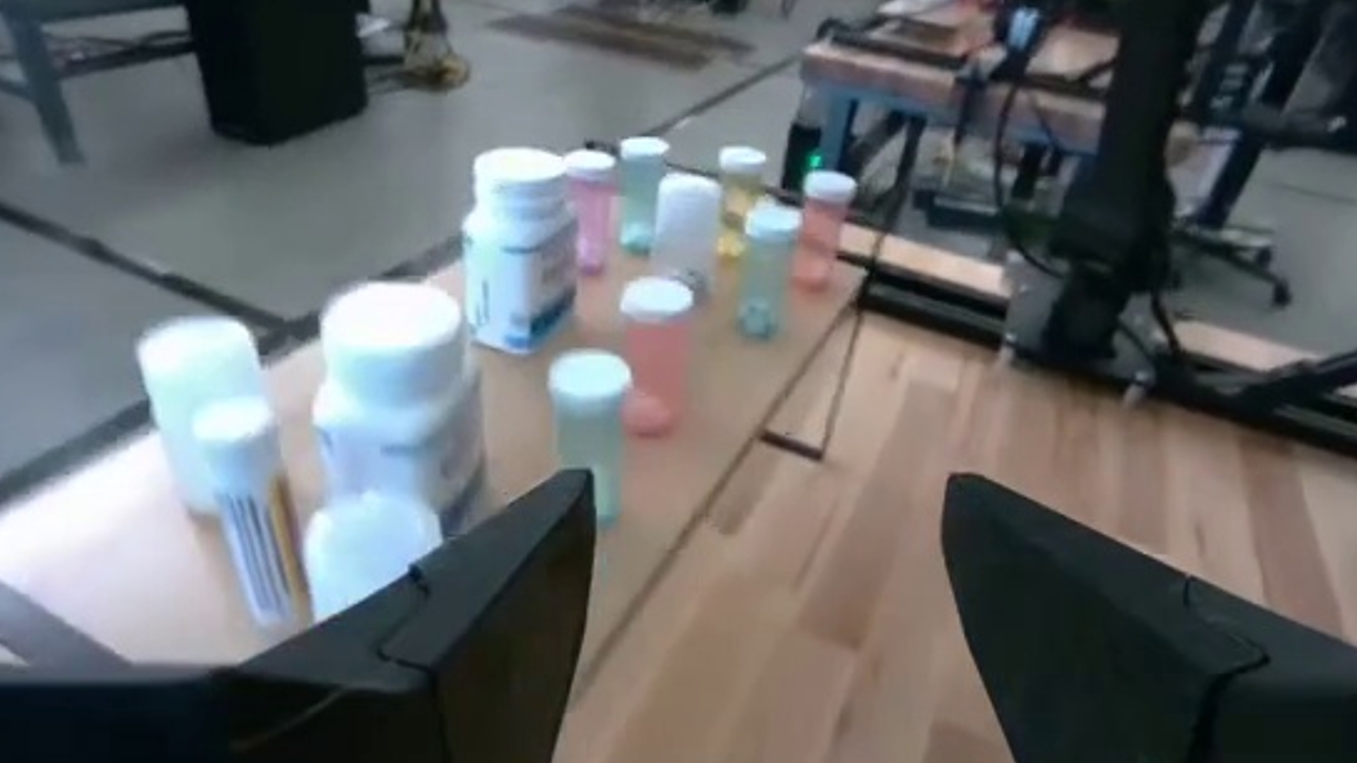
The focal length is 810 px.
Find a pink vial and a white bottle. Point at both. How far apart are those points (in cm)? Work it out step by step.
Pink vial: pixel (659, 299), depth: about 30.5 cm
White bottle: pixel (520, 227), depth: about 33.9 cm
Offset across the image: about 6.9 cm
Depth offset = 33.9 - 30.5 = 3.4 cm
Total distance = sqrt(offset across the image^2 + depth offset^2) = sqrt(6.9^2 + 3.4^2) = 7.7 cm
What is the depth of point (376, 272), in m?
2.340
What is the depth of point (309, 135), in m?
3.134
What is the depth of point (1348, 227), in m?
3.376
